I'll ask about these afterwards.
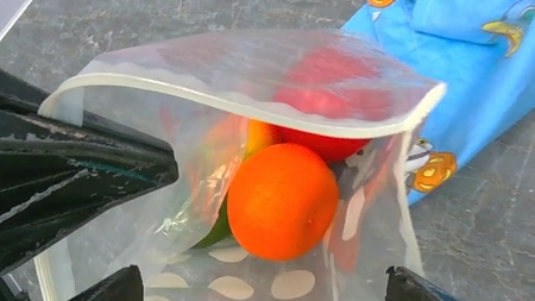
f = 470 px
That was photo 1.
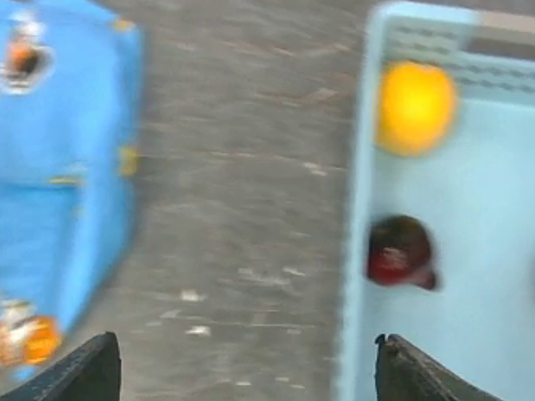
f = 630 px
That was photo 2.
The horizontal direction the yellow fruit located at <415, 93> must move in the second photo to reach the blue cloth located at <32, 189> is left.
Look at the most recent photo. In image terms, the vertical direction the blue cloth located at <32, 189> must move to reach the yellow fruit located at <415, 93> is up.
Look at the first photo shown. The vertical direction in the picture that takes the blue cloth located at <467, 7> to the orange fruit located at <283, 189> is down.
